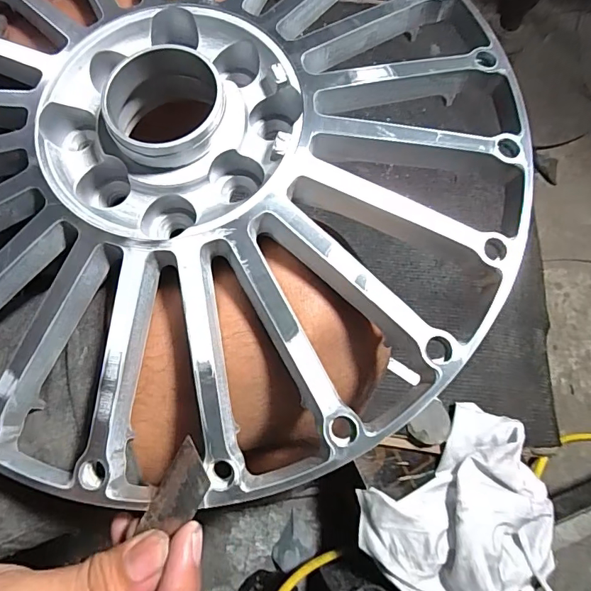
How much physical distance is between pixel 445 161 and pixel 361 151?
4.3 centimetres

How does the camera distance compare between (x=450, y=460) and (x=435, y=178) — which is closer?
(x=435, y=178)

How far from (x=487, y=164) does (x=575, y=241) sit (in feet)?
2.38

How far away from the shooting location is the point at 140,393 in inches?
8.54

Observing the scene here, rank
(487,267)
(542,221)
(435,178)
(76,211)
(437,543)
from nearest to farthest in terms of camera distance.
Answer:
(76,211) → (487,267) → (435,178) → (437,543) → (542,221)

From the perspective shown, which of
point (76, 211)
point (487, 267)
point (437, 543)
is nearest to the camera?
point (76, 211)

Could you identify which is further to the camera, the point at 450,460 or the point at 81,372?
the point at 450,460

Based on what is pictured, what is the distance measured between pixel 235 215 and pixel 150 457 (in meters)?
0.13

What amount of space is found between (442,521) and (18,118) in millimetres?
528

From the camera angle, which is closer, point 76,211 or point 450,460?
point 76,211

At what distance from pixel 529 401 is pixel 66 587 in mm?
547

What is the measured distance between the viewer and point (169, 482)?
0.620ft

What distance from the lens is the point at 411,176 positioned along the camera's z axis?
24.9 centimetres

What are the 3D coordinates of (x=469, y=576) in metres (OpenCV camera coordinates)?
(0.152, 0.251, 0.493)

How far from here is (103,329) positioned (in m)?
0.22

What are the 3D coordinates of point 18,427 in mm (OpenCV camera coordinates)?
(-130, 61, 202)

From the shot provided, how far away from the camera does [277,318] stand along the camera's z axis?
20.2 cm

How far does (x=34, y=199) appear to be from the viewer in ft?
0.67

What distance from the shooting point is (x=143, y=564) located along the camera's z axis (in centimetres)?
18.0

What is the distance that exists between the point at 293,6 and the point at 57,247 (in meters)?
0.18

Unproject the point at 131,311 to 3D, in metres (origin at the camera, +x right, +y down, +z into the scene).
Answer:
(-0.076, 0.006, 0.198)

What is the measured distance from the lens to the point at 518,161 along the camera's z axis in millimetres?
230

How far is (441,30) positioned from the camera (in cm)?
26.4
